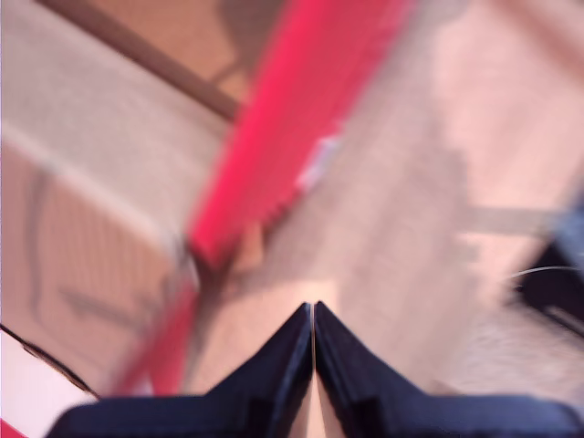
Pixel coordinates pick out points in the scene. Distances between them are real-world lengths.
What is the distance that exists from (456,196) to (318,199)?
0.200 feet

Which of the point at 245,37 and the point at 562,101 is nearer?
the point at 562,101

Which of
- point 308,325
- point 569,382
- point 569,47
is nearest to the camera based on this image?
point 308,325

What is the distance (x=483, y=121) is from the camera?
0.169 metres

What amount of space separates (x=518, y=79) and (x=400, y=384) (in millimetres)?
138

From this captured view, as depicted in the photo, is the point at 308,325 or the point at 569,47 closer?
the point at 308,325

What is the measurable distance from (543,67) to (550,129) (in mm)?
24

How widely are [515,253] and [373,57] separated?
103 millimetres

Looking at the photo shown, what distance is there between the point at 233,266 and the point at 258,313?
0.028 meters

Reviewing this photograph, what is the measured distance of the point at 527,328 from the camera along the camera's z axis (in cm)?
18.1

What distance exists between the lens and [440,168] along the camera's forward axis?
0.580 feet

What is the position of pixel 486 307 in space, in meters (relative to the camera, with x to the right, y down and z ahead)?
(0.082, 0.036, 0.184)

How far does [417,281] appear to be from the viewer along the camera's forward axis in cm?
19.0

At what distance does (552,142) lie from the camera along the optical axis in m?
0.164

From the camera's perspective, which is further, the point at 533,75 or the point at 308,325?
the point at 533,75

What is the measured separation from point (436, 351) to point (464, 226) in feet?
0.200

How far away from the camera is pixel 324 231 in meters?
0.196

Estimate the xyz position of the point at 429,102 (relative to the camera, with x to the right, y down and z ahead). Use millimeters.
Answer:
(53, -52, 173)

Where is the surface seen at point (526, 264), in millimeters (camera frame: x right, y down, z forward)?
(95, 16, 176)

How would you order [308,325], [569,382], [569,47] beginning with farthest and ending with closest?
[569,382] > [569,47] > [308,325]

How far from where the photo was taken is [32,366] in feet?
0.817

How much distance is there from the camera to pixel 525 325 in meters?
0.181

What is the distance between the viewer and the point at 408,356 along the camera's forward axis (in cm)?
19.9
